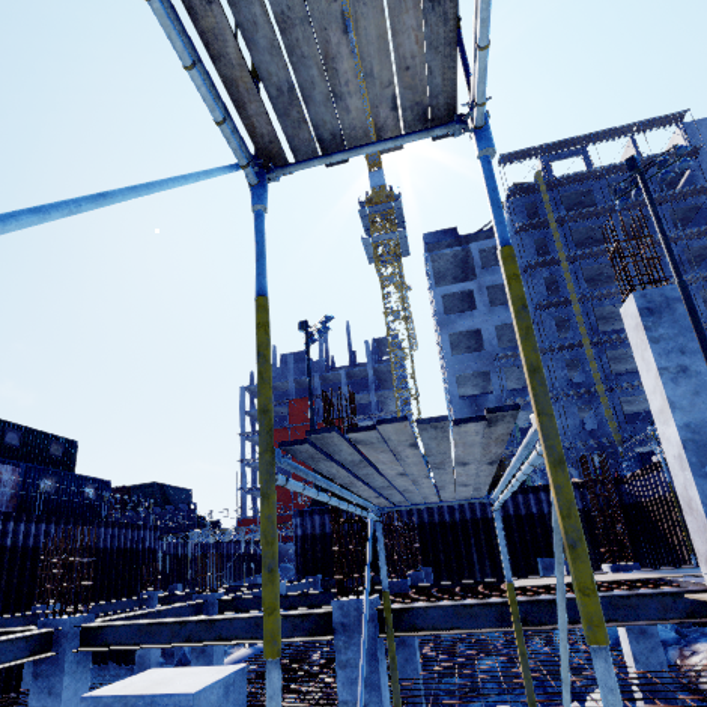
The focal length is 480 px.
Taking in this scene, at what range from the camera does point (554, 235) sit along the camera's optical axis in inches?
1683

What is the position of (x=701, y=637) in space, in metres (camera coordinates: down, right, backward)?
(8.94, 10.89, -14.96)

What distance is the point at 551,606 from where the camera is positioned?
637 centimetres

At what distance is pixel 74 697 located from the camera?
23.3 ft

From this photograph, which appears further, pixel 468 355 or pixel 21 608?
pixel 468 355

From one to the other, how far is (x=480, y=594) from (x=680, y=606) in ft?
11.3

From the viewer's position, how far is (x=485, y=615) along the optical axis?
6.48 meters

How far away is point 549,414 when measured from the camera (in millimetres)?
2428

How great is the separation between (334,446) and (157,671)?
1656 millimetres

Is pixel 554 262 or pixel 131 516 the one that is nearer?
pixel 131 516

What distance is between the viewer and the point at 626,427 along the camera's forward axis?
3781cm

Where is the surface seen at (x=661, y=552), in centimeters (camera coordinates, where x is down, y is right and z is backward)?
(808, 1233, -1937)

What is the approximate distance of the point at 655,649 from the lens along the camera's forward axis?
972 centimetres

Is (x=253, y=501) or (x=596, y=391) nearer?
(x=596, y=391)

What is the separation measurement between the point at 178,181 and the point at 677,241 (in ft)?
163

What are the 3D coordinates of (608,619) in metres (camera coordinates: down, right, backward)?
(3.49, 3.33, -6.20)

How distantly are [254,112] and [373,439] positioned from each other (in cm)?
213

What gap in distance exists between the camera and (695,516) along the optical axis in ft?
21.2

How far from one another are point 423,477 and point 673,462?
4730mm

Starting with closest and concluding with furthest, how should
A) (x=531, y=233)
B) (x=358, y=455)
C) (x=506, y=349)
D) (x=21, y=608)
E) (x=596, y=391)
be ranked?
1. (x=358, y=455)
2. (x=21, y=608)
3. (x=596, y=391)
4. (x=506, y=349)
5. (x=531, y=233)

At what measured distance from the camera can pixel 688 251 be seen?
43909 mm

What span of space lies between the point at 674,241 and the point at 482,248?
607 inches

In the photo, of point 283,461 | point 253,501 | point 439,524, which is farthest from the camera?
point 253,501
